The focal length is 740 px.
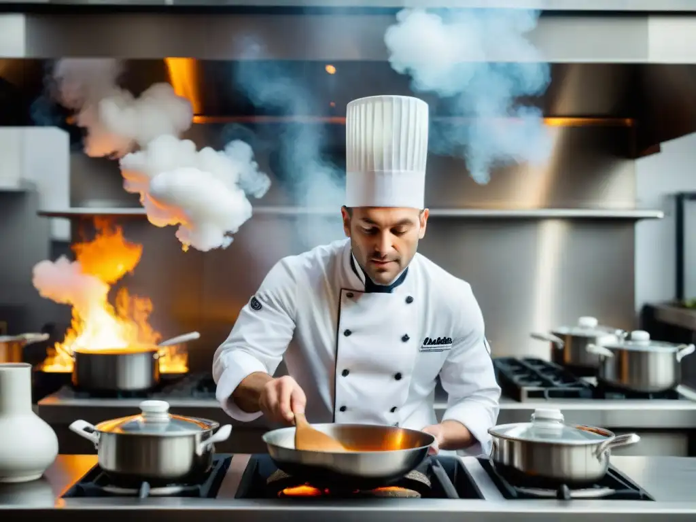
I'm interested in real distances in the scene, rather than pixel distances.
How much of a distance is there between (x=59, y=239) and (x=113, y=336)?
0.51 m

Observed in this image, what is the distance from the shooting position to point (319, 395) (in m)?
2.18

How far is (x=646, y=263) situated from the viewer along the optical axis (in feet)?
12.8

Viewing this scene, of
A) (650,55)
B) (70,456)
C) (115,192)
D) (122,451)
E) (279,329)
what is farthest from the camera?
(115,192)

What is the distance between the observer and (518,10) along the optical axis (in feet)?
8.14

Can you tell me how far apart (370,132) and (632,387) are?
61.1 inches

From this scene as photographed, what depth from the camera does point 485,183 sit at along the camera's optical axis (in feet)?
11.3

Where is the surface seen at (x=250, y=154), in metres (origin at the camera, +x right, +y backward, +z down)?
(-0.44, -3.37, -0.48)

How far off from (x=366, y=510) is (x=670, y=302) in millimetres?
3015

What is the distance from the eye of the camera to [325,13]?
2.46m

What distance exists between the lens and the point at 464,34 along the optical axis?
2.49 m

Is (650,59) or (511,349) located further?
(511,349)

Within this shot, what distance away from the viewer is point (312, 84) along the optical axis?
115 inches

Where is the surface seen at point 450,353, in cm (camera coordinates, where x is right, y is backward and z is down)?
(30, -217, 27)

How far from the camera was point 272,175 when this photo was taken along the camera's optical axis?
335cm

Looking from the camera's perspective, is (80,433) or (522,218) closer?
(80,433)

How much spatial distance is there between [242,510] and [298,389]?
0.32 metres

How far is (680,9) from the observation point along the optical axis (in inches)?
98.4

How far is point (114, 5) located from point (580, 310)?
237 centimetres

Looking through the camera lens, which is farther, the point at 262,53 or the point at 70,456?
the point at 262,53

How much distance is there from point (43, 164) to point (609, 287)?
8.74 ft

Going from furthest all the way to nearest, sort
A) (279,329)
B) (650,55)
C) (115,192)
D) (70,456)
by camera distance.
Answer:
(115,192)
(650,55)
(279,329)
(70,456)

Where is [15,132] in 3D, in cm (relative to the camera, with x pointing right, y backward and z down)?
(-152, -340, -59)
